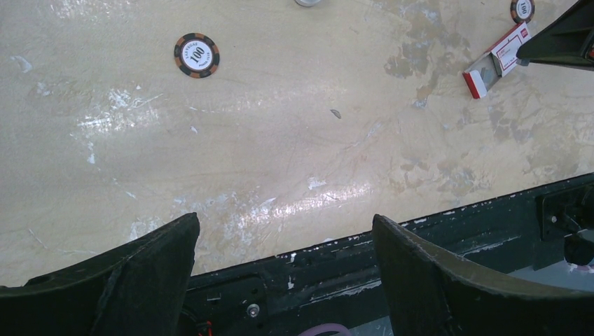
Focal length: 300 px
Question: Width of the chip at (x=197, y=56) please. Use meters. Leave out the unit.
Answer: 0.040

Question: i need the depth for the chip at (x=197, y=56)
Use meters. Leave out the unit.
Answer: 0.276

